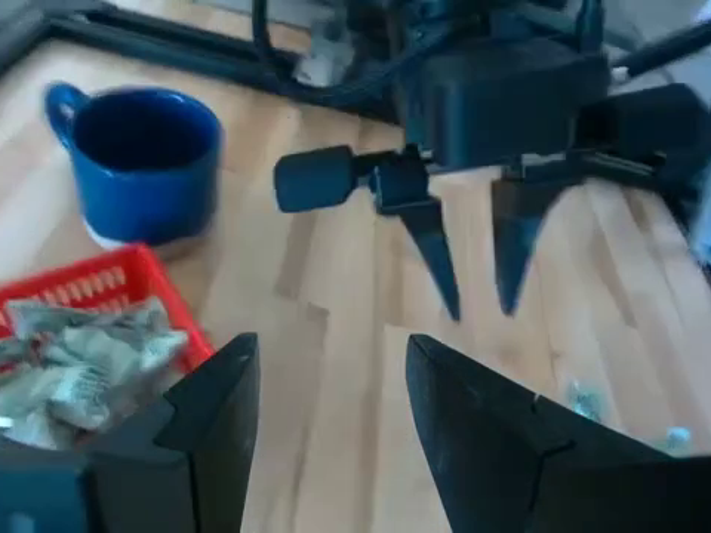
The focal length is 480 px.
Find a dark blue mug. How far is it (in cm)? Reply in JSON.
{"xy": [137, 133], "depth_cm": 37.3}
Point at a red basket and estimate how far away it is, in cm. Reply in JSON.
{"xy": [111, 280], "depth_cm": 30.0}
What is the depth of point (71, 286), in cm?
28.4
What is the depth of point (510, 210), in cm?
24.0
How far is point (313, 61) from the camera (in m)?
0.567
